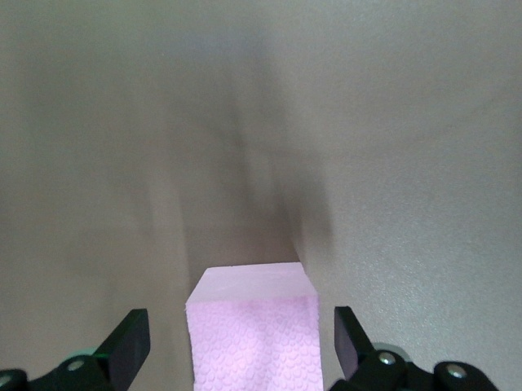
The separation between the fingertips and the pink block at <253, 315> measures 0.027 metres.
